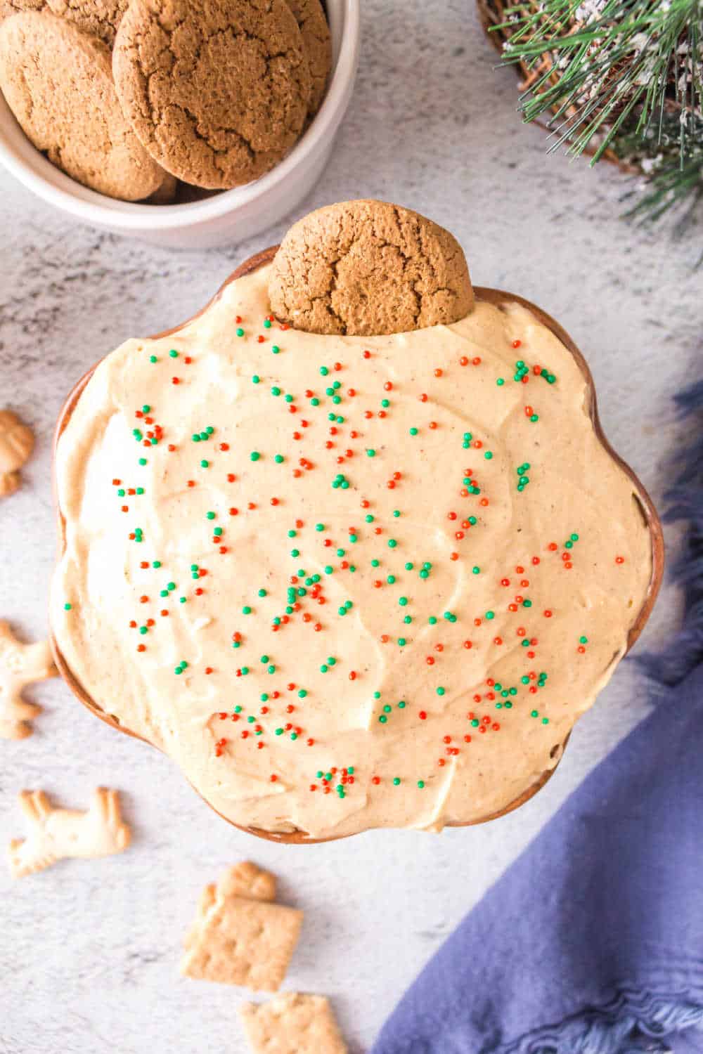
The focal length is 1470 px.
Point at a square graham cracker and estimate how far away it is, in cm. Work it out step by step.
Position in the image: (242, 935)
Opposite edges: (197, 978), (274, 893)
Size in the image = sqrt((274 - 197)^2 + (978 - 893)^2) = 115 px
True size ≈ 3.6 cm
Depth = focal length * true size / size in the image = 1470 * 3.6 / 115 = 46.0 cm
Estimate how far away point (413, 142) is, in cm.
41.9
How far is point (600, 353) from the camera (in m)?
0.43
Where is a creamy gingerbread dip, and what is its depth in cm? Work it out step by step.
Position in the image: (347, 562)
Opposite edges: (60, 511), (642, 604)
Size in the image = sqrt((642 - 60)^2 + (604 - 511)^2) = 589 px
True size ≈ 14.1 cm
Depth = focal length * true size / size in the image = 1470 * 14.1 / 589 = 35.2 cm
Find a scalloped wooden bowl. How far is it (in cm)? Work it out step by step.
Position in the image: (599, 431)
Opposite edges: (50, 638), (645, 490)
Size in the image = sqrt((645 - 50)^2 + (638 - 490)^2) = 613 px
True size ≈ 15.1 cm
Depth = focal length * true size / size in the image = 1470 * 15.1 / 613 = 36.2 cm
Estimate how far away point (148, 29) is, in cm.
33.6
